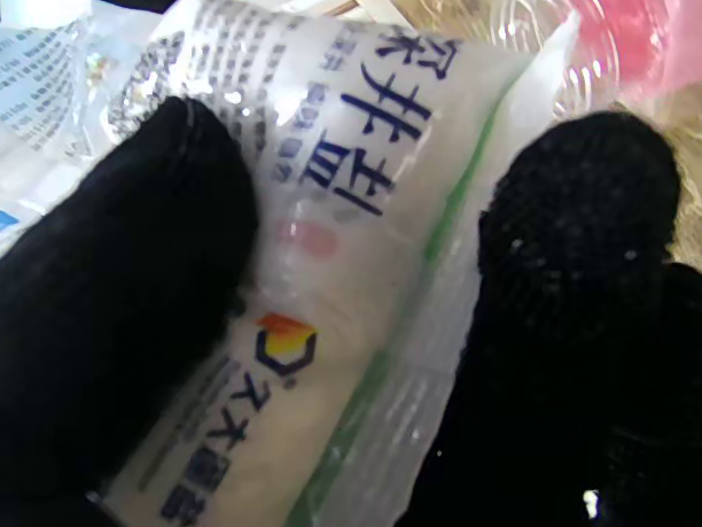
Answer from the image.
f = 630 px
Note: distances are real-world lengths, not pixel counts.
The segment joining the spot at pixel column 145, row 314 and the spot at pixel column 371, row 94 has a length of 4 cm.
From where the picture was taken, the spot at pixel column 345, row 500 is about 7 cm away.
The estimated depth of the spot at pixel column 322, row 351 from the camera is 8 cm.
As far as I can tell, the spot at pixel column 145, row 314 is 7 cm from the camera.
